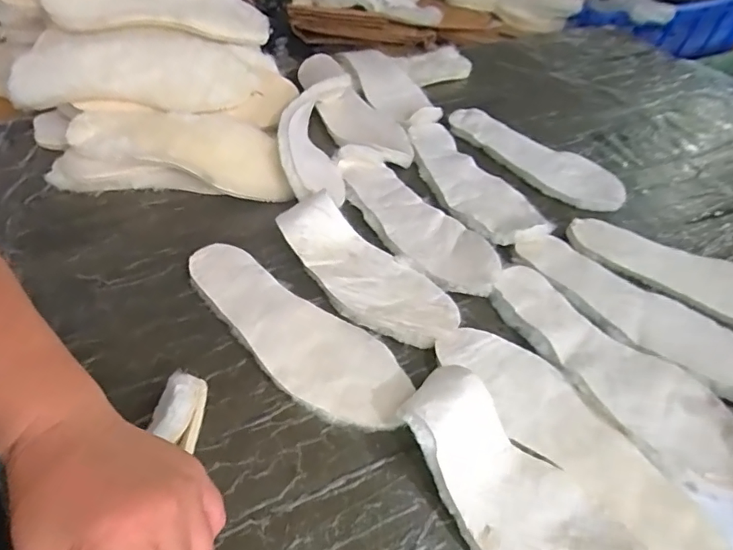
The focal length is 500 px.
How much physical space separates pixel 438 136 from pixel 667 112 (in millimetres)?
426

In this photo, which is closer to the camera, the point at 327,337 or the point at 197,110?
the point at 327,337

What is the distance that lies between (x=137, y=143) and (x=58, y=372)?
380mm

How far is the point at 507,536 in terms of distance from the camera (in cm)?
37.5

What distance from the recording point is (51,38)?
60.1 centimetres

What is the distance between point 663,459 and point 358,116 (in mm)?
580

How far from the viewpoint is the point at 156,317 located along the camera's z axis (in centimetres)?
48.9

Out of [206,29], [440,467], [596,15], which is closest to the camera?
[440,467]

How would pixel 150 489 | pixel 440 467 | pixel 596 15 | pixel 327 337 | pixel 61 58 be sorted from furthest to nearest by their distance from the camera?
pixel 596 15, pixel 61 58, pixel 327 337, pixel 440 467, pixel 150 489

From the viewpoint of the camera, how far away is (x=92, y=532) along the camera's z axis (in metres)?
0.231

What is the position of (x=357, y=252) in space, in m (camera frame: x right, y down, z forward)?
(-0.010, -0.026, 0.566)

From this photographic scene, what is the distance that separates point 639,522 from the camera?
0.384 meters

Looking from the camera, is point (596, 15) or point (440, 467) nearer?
point (440, 467)

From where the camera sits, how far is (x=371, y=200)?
0.621 m

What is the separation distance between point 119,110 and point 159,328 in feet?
0.944

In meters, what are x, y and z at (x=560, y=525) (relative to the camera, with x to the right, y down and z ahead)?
(0.146, 0.190, 0.380)

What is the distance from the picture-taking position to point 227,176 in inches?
23.11

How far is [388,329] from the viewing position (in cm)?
49.5

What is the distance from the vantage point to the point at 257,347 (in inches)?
18.50

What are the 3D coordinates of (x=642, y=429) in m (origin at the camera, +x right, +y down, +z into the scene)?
(0.239, 0.134, 0.435)

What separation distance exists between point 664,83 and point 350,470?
0.922 meters

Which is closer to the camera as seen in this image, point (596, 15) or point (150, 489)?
point (150, 489)

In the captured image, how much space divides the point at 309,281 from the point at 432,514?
0.861 ft
